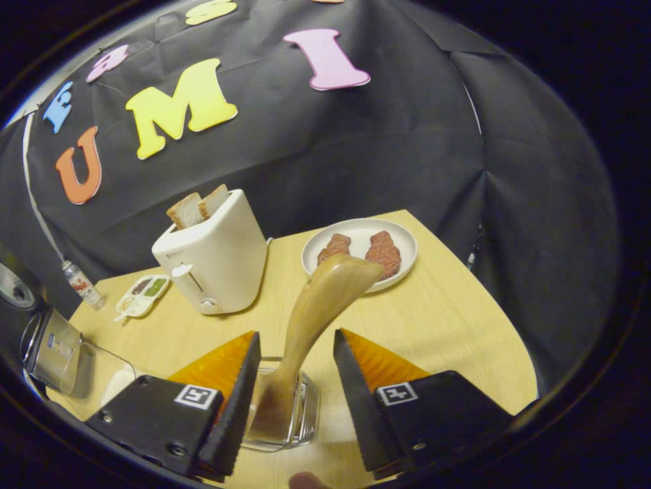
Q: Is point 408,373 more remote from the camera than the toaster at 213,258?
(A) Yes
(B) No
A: B
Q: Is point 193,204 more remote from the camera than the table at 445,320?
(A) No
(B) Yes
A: B
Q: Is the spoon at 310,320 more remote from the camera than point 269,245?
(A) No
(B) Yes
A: A
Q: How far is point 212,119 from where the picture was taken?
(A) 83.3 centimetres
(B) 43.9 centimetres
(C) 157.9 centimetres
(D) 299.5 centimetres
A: B
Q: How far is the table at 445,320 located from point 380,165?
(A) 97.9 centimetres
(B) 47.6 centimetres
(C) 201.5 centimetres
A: B
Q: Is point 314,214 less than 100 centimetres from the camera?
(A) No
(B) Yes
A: B
